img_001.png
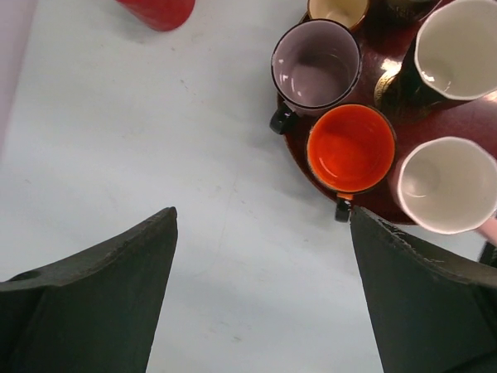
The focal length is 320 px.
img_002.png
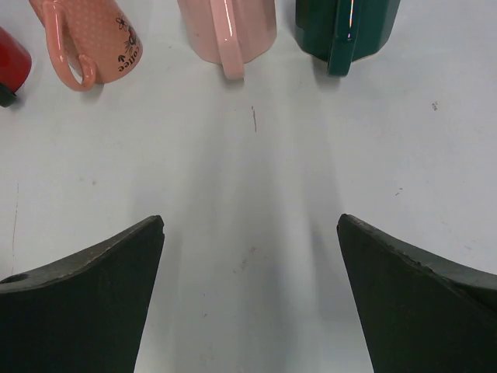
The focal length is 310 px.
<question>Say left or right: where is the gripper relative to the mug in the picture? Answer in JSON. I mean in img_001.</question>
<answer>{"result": "left"}</answer>
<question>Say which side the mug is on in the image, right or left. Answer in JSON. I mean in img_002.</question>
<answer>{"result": "left"}</answer>
